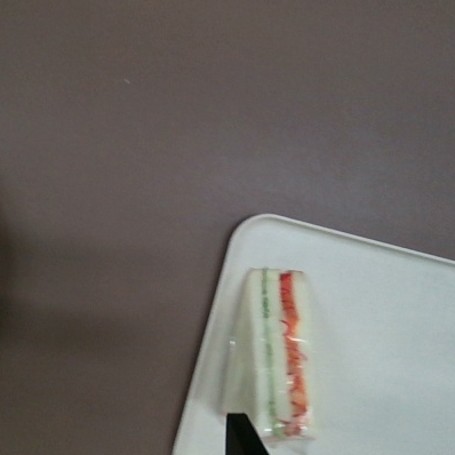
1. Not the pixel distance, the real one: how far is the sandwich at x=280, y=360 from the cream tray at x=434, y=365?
Looks like 17.1 cm.
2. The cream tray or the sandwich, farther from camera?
The cream tray, it's more distant.
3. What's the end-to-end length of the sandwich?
It's about 14.8 cm long.
